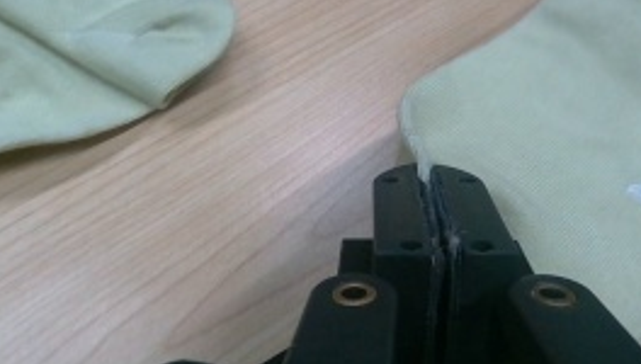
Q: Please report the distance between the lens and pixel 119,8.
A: around 19.0 centimeters
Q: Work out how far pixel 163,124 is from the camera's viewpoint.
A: around 18.0 centimeters
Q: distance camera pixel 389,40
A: around 21.2 centimeters
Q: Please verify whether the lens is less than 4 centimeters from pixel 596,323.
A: no
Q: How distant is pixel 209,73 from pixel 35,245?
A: around 8.0 centimeters
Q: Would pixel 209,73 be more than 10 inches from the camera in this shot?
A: no
